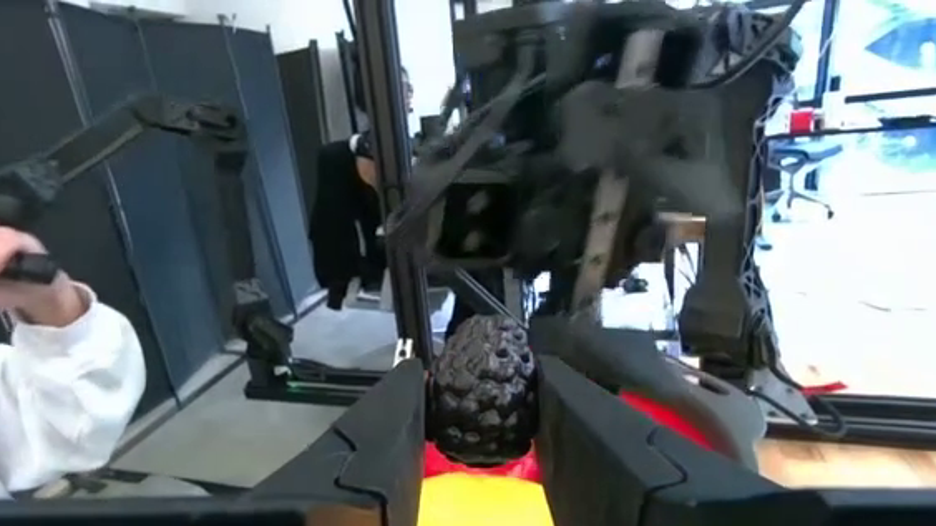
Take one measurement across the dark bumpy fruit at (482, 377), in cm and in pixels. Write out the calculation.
Physical size: about 2.8 cm
Edge pixels: (482, 316), (482, 465)
Size in the image = 465 - 316 = 149 px
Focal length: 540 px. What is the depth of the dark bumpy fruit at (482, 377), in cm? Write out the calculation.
Distance = focal length * physical size / size in the image = 540 * 2.8 / 149 = 10.1 cm
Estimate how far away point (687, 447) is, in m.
0.069
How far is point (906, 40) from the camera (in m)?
3.559
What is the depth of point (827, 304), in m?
2.845
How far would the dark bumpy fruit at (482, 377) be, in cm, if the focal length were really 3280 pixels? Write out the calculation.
Distance = focal length * physical size / size in the image = 3280 * 2.8 / 149 = 61.6 cm
